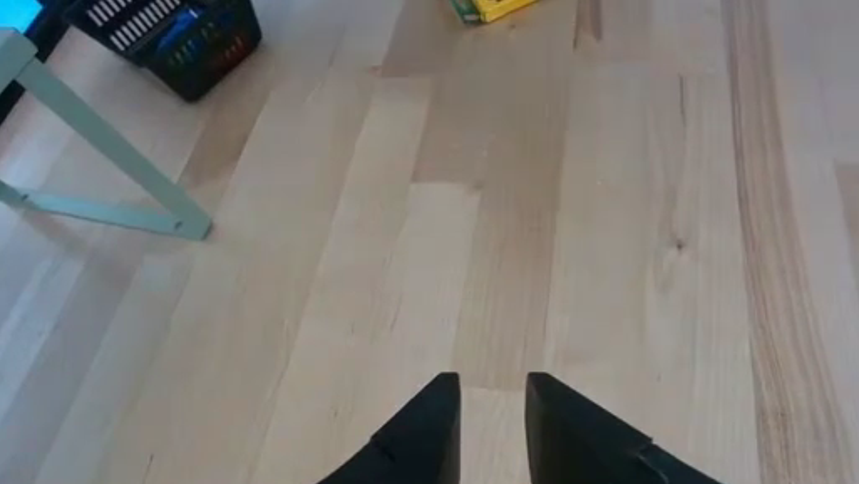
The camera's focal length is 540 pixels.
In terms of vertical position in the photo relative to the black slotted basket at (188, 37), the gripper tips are further down.
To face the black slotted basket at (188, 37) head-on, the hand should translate 20.7 centimeters to the left and 10.7 centimeters up.
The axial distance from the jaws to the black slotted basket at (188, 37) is 36.5 centimeters.
